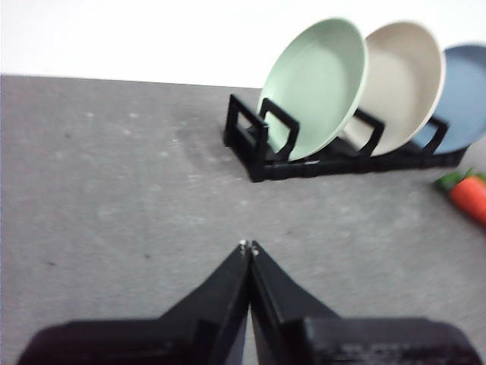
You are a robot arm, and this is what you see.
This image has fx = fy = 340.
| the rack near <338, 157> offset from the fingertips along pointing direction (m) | 0.39 |
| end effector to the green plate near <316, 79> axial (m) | 0.40 |
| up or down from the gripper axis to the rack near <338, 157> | down |
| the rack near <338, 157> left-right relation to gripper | right |
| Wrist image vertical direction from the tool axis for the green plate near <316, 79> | up |
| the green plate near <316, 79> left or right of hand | right |
